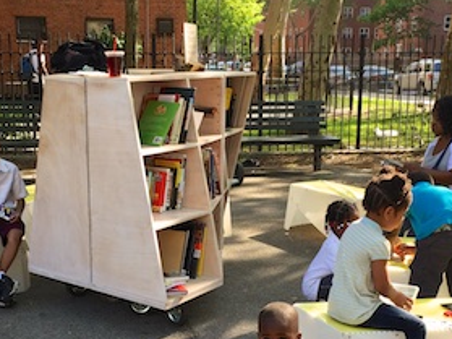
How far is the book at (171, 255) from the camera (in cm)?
608.6
